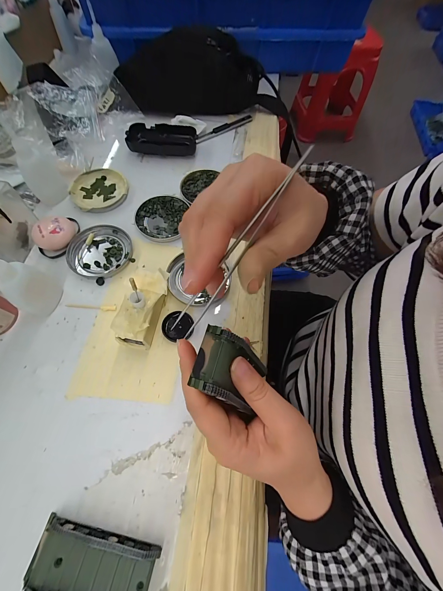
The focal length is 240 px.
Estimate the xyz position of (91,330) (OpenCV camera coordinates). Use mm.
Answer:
(-148, 40, 280)

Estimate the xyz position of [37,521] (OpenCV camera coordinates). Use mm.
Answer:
(-156, 192, 208)

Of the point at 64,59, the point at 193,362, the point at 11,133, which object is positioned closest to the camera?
the point at 193,362

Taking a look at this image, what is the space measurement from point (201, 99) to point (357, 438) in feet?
1.93

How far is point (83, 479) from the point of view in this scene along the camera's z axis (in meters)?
0.22

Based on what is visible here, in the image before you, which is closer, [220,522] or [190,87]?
[220,522]

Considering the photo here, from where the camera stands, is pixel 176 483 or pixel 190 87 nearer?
pixel 176 483

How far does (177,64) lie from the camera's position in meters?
0.43

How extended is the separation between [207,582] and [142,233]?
1.158ft

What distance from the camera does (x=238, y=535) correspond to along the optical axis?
0.20 metres

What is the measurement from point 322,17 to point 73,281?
0.67 m

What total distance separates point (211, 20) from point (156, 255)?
48.0cm

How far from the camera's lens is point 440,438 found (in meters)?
0.14

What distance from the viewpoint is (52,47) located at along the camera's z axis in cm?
51.2

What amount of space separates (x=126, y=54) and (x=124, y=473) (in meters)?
0.66

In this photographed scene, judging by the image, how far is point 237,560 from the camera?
198 mm

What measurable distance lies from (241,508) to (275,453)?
0.10 m

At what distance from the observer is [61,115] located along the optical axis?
0.40 meters

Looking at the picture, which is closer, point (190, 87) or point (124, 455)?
point (124, 455)

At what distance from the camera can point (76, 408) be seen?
0.25 meters

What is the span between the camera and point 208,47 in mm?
393

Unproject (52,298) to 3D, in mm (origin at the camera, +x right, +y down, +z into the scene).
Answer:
(-188, 3, 272)

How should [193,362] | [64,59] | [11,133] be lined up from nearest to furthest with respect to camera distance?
[193,362]
[11,133]
[64,59]
